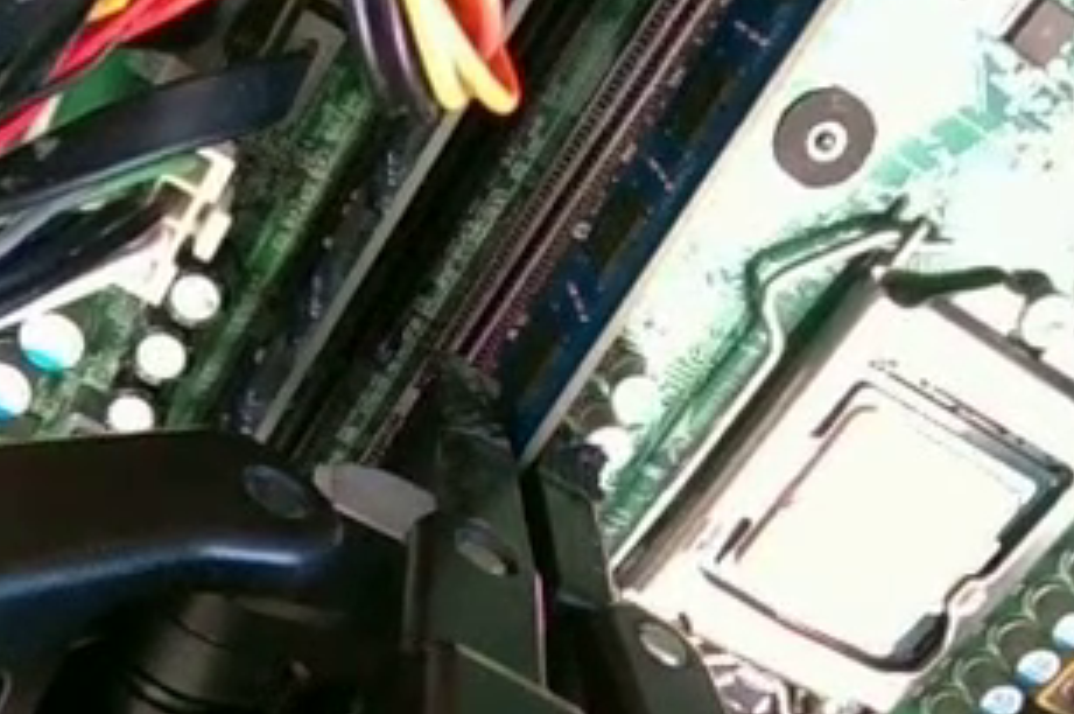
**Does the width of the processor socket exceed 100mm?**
No.

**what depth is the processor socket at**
182mm.

